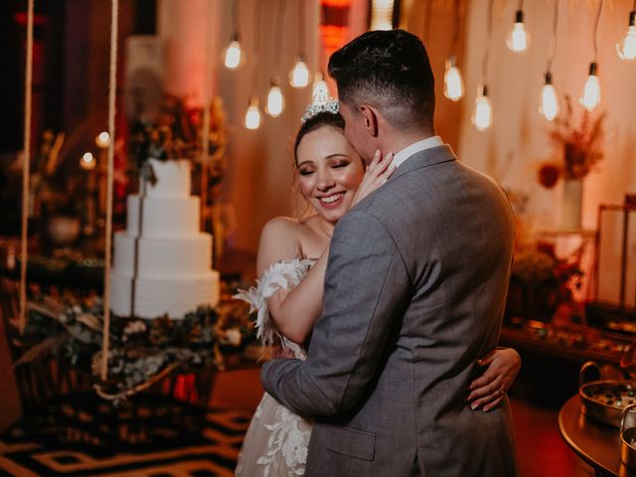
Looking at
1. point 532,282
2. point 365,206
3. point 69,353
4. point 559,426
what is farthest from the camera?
point 532,282

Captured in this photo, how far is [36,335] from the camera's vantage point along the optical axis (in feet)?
13.6

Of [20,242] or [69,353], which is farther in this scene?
[20,242]

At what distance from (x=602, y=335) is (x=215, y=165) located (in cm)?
254

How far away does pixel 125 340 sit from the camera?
396 centimetres

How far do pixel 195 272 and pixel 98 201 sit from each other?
2.77 meters

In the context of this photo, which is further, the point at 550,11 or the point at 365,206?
the point at 550,11

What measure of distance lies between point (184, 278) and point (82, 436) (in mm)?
960

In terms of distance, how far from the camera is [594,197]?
6.16m

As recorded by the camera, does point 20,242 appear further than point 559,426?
Yes

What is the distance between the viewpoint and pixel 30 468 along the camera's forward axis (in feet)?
13.1

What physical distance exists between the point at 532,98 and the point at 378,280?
5.14m

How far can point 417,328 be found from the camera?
180cm

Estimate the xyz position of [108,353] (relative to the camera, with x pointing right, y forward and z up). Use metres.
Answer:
(-0.91, 3.80, -0.50)

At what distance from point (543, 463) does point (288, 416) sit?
7.65ft

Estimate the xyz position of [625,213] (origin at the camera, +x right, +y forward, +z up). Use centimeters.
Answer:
(196, 557, 16)

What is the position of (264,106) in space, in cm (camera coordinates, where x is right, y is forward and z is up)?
(-51, 841, 127)

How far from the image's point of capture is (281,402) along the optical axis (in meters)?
1.98

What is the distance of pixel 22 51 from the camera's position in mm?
10188

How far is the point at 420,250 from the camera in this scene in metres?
1.74

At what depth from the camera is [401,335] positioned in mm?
1817

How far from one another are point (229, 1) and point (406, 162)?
24.6ft

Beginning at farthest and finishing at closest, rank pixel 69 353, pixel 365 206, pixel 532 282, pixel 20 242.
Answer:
1. pixel 20 242
2. pixel 532 282
3. pixel 69 353
4. pixel 365 206
